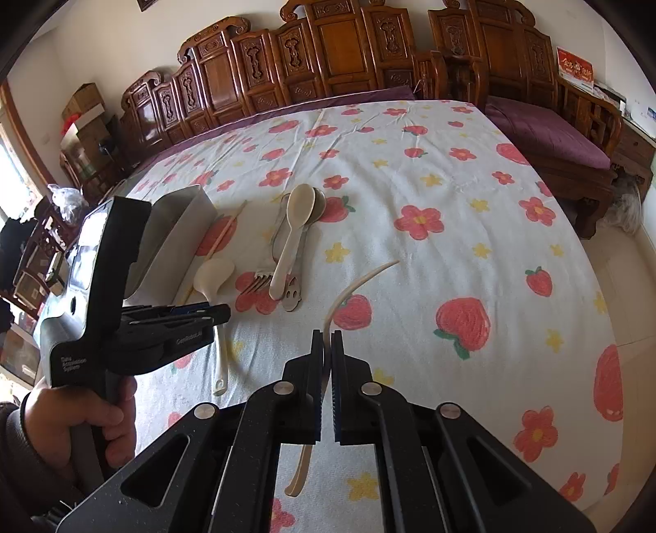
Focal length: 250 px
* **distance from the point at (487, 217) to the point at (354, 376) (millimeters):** 252
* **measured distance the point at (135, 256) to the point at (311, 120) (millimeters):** 553
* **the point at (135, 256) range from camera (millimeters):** 113
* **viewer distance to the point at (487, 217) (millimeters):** 239
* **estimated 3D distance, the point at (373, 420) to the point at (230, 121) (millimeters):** 1562
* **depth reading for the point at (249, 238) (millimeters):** 304
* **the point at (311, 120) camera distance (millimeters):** 523
